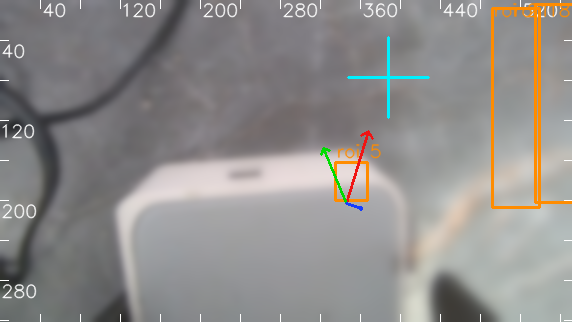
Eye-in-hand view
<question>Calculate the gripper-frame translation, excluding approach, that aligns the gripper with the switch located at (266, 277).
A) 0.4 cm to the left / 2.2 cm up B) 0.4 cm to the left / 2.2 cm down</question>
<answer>A</answer>
